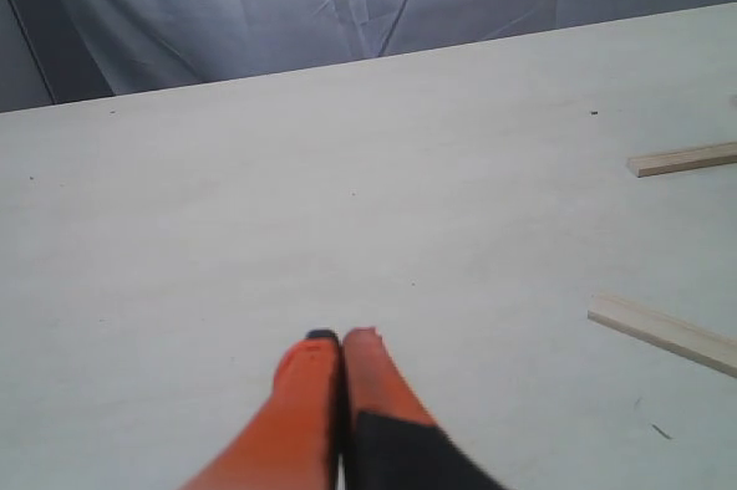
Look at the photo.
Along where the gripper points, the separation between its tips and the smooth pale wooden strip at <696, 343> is 7 inches.
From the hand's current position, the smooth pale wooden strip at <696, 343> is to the right.
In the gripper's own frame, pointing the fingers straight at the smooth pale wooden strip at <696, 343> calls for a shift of 7 inches to the right and 4 inches down.
